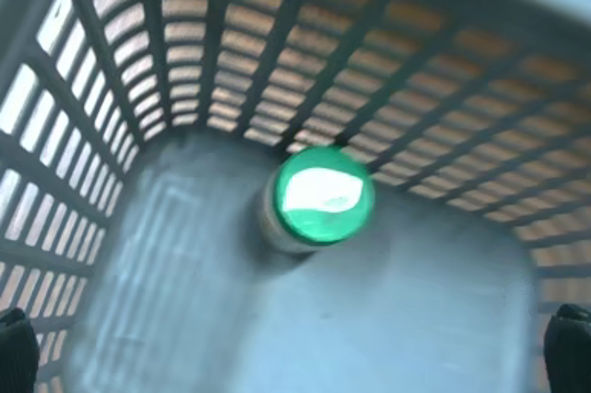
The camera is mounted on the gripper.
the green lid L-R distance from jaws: right 2.1 cm
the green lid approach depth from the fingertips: 21.4 cm
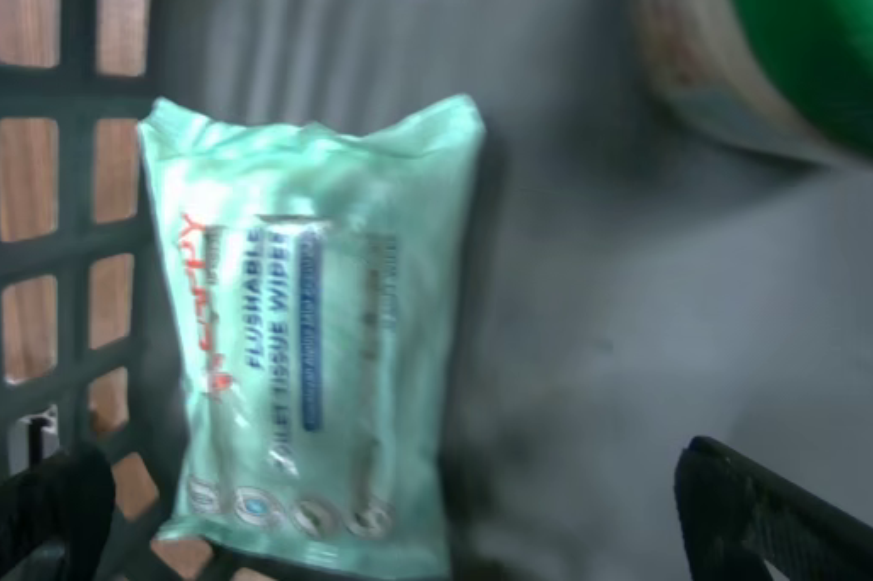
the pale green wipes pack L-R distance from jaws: left 1.8 cm
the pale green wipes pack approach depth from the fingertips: 4.1 cm
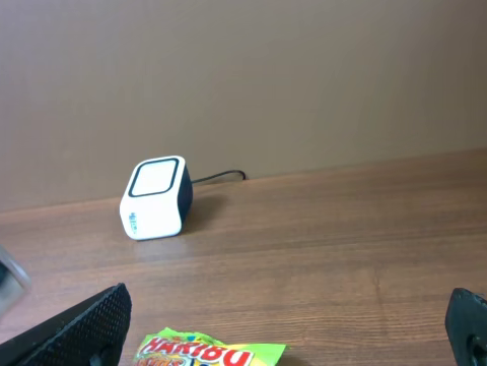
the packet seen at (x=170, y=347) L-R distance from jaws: left 9.8 cm
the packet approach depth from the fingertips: 11.7 cm
